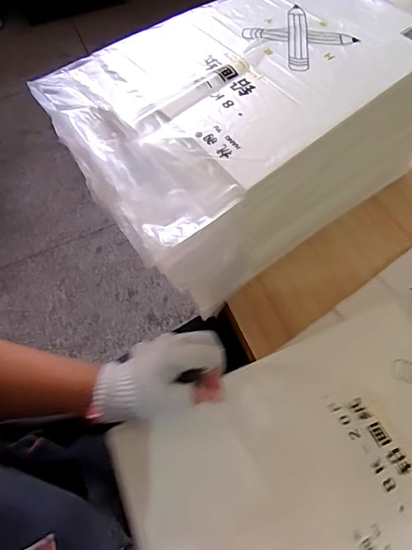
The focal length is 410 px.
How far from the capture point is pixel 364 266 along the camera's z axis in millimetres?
587

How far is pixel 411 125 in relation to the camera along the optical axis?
522 millimetres

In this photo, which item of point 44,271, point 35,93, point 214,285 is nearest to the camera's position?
point 35,93

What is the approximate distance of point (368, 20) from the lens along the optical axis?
0.444 meters

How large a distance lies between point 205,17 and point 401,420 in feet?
1.747

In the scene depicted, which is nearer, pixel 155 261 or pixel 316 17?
pixel 155 261

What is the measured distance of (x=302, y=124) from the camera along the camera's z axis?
38.4cm

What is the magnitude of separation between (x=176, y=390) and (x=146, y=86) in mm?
315

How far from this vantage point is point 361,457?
0.420m

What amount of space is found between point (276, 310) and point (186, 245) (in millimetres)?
246

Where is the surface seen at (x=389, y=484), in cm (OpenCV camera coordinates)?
(17.8, 19.4, 40.6)

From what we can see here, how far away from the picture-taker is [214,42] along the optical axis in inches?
17.70

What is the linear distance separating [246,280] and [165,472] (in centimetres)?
23.0

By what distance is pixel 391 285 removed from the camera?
0.549 m

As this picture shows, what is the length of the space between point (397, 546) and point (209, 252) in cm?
30.9

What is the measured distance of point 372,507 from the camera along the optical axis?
0.396 m

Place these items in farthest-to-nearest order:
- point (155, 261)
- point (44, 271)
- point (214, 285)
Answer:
point (44, 271) > point (214, 285) > point (155, 261)

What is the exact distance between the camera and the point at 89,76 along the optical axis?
452 millimetres

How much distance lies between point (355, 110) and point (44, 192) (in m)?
1.568

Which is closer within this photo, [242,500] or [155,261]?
[155,261]

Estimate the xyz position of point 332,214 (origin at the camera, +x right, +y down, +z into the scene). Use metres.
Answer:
(0.194, -0.093, 0.588)

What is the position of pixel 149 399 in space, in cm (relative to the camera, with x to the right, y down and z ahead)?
(-4.9, 11.6, 44.8)

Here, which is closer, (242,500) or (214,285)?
(242,500)
